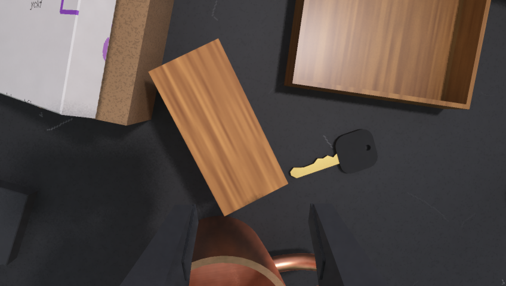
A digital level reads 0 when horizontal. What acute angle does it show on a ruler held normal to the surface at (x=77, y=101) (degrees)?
39 degrees
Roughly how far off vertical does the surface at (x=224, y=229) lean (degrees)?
4 degrees
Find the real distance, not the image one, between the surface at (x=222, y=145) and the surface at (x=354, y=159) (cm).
10.5 cm
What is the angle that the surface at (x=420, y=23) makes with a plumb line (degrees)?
90 degrees
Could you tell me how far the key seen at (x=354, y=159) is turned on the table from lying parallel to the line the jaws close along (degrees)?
17 degrees
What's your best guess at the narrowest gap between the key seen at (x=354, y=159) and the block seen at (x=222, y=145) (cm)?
1.5 cm
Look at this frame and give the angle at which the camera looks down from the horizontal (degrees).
80 degrees
